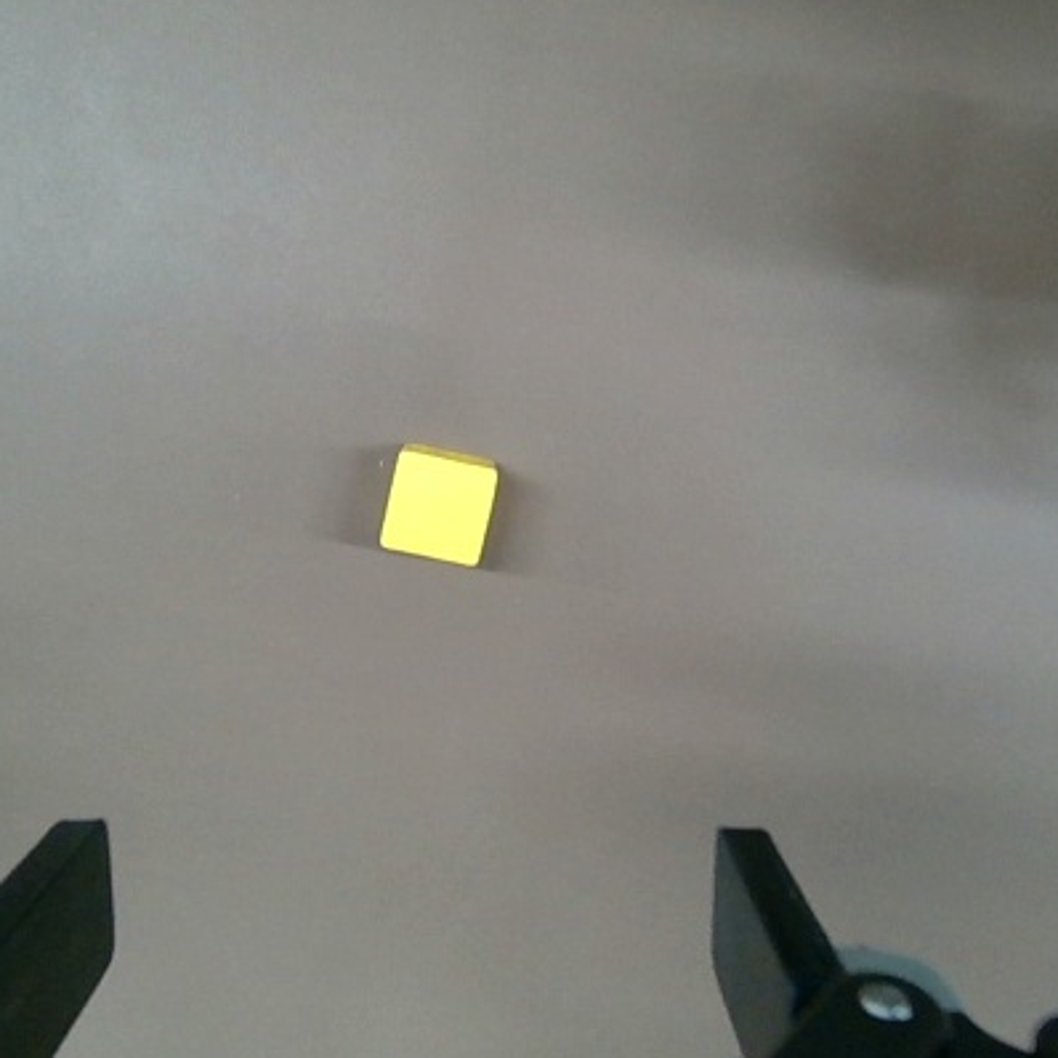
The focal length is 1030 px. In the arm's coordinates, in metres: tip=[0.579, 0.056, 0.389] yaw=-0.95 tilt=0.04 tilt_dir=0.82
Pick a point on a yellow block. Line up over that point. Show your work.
Yellow block: pixel (439, 509)
Where the gripper would land: (467, 544)
Offset right in the picture ≈ -0.014 m
Offset up in the picture ≈ 0.017 m
Picture right, in the arm's axes = (cos(yaw), sin(yaw)) = (cos(-0.95), sin(-0.95)) = (0.582, -0.813)
Picture up, in the arm's axes = (-sin(yaw), cos(yaw)) = (0.813, 0.582)
Move = offset right · picture right + offset up · picture up = -0.014 · (0.582, -0.813) + 0.017 · (0.813, 0.582) = (0.006, 0.021) m
New position = tip + move = (0.579, 0.056) + (0.006, 0.021) = (0.585, 0.077) m
Length of the move = √(0.006² + 0.021²) = 0.022 m
Lined up before the move (within 0.02 m)? 0.022 ≥ 0.02, so no
